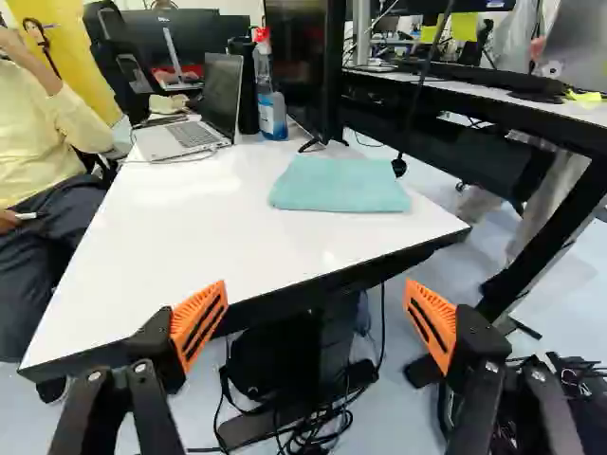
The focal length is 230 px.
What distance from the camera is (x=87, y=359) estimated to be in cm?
19.4

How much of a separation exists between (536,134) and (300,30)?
0.54m

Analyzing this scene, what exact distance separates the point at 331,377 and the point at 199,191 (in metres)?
0.64

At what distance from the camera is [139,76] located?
1216mm

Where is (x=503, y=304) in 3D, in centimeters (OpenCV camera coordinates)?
(54.6, 19.7, 63.9)

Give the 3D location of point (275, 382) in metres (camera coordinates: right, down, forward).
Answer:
(-0.126, 0.505, 0.775)

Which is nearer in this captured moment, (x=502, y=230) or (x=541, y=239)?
(x=541, y=239)

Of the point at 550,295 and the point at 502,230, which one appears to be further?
the point at 502,230

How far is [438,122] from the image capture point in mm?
531

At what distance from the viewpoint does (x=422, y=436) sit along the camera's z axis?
2.374ft

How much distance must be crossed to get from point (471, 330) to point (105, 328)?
311 mm

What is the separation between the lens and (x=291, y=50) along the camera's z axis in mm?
608

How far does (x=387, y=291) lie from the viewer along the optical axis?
115.2 centimetres

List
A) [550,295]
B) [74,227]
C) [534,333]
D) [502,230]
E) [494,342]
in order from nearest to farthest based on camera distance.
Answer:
1. [494,342]
2. [74,227]
3. [534,333]
4. [550,295]
5. [502,230]

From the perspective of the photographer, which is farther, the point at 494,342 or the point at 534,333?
the point at 534,333

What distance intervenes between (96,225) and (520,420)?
51.3 cm

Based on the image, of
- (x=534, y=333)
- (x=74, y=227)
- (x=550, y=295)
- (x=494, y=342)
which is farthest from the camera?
(x=550, y=295)

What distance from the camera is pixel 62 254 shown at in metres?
0.69

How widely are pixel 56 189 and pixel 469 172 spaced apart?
1215 mm

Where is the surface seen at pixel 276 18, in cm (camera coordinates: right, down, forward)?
(-10.2, -62.4, 64.1)

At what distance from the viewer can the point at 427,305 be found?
5.72 inches

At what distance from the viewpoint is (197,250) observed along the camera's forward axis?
31.7 cm

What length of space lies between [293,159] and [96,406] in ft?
1.84
